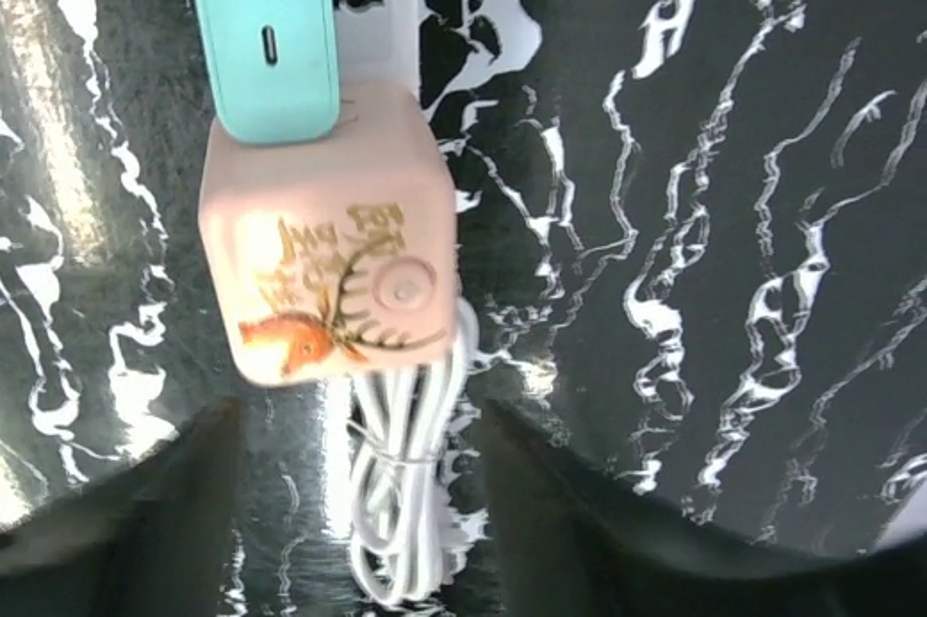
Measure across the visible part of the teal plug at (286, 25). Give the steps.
Physical size ≈ 2.7 cm
Endpoints: (201, 33), (333, 21)
Apparent size = sqrt((333 - 201)^2 + (33 - 21)^2) = 133 px
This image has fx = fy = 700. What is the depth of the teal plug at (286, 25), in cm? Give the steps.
Depth = focal length * physical size / apparent size = 700 * 2.7 / 133 = 14.2 cm
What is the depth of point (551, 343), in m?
0.30
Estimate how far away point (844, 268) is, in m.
0.28
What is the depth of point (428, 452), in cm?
28.6
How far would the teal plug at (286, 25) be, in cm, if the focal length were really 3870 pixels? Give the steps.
Depth = focal length * physical size / apparent size = 3870 * 2.7 / 133 = 78.6 cm
